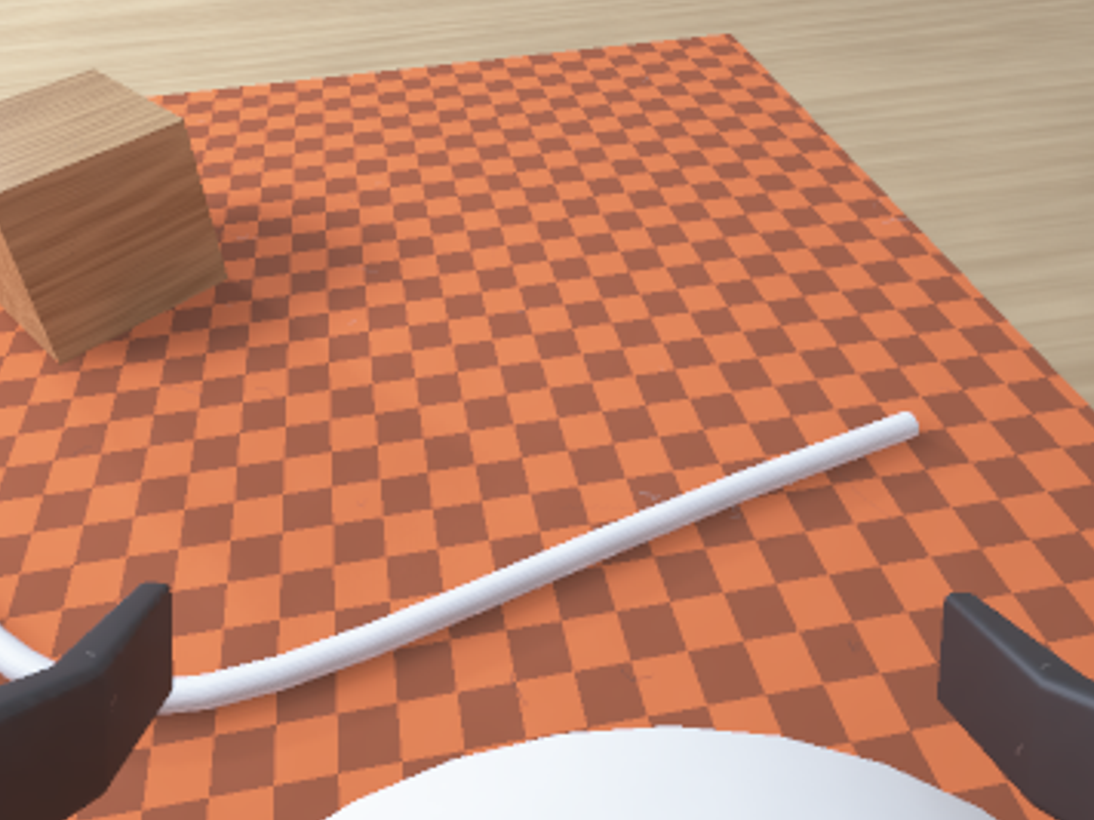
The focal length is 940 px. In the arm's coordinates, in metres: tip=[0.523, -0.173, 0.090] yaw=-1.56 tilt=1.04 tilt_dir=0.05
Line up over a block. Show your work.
Block: at (75, 207)
Going straight down, the gripper lands at: (561, 804)
Offset right in the picture ≈ -0.119 m
Offset up in the picture ≈ 0.133 m
Picture right, in the arm's axes = (cos(yaw), sin(yaw)) = (cos(-1.56), sin(-1.56)) = (0.011, -1.000)
Picture up, in the arm's axes = (-sin(yaw), cos(yaw)) = (1.000, 0.011)
Move = offset right × picture right + offset up × picture up = -0.119 × (0.011, -1.000) + 0.133 × (1.000, 0.011) = (0.132, 0.120) m
Goal = tip + move = (0.523, -0.173) + (0.132, 0.120) = (0.655, -0.053) m
Distance to move = √(0.132² + 0.120²) = 0.178 m
Lined up to begin with (within 0.02 m)? 0.178 ≥ 0.02, so no
